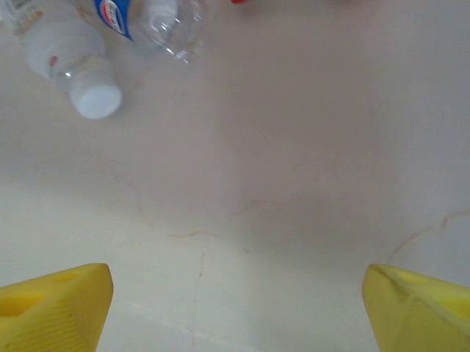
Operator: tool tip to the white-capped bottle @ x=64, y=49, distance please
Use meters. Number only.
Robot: 0.242
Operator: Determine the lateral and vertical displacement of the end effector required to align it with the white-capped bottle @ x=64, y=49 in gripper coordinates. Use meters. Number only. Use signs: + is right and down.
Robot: [-0.143, -0.060]
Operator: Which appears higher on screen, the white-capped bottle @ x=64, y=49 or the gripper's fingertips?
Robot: the white-capped bottle @ x=64, y=49
